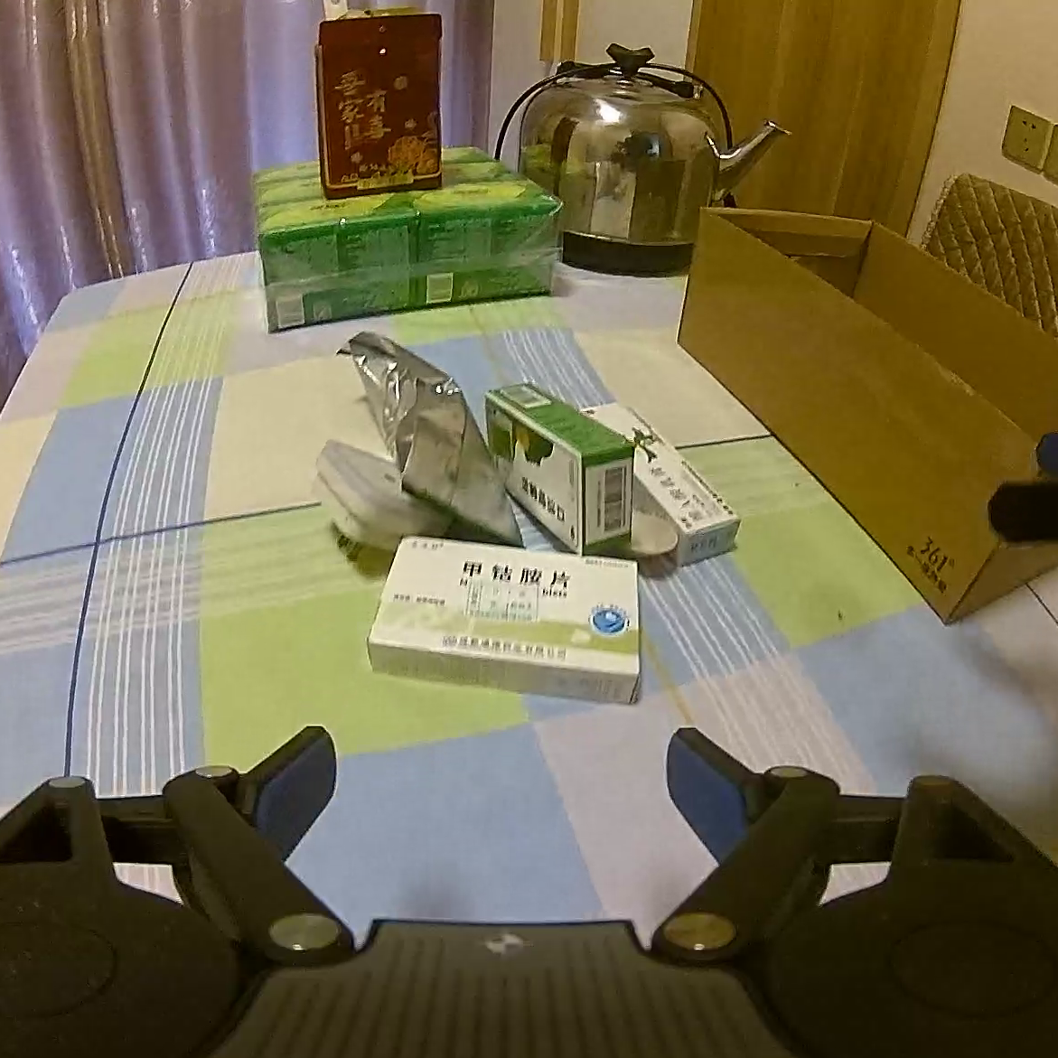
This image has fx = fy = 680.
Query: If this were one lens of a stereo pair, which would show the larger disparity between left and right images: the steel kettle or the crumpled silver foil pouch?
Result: the crumpled silver foil pouch
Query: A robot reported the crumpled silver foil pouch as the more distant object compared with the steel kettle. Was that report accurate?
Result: no
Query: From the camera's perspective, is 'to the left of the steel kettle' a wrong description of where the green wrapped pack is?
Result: no
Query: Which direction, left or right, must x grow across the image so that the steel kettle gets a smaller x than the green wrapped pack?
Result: left
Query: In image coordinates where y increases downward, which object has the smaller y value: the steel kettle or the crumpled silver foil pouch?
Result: the steel kettle
